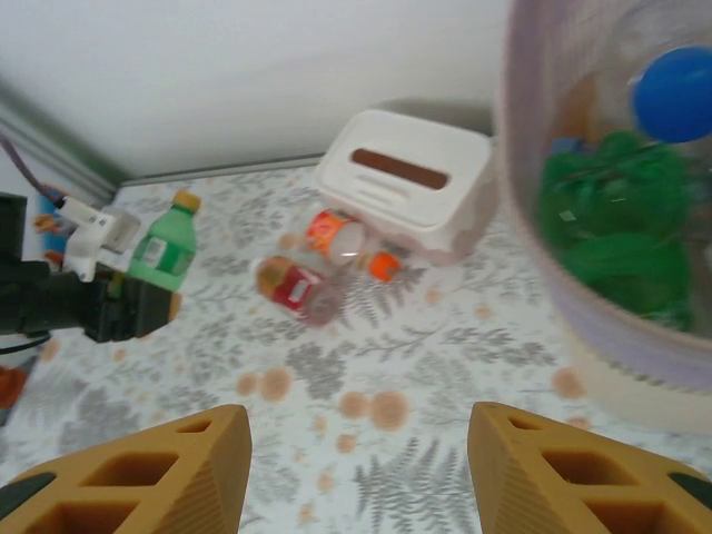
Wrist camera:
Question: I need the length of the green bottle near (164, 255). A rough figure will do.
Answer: 110 mm

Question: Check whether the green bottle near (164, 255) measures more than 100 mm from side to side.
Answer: no

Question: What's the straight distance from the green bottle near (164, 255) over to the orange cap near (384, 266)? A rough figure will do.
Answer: 241 mm

